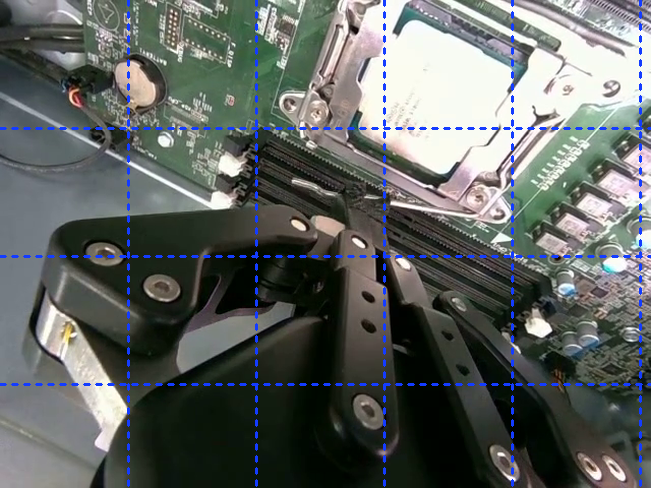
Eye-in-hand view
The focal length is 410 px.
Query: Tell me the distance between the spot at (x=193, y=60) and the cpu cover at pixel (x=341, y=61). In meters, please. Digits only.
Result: 0.065
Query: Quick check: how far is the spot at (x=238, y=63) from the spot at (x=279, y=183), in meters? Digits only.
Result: 0.052
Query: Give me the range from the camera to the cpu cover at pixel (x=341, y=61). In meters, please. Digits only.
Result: 0.139
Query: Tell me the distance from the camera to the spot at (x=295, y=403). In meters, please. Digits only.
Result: 0.067
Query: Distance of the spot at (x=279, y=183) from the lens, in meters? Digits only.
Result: 0.182
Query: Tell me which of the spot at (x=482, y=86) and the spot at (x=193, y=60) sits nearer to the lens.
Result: spot at (x=482, y=86)
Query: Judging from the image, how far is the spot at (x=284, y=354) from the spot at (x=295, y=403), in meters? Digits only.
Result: 0.011
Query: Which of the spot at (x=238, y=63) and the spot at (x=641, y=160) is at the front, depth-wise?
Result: spot at (x=641, y=160)
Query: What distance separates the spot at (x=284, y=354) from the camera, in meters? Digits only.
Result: 0.075
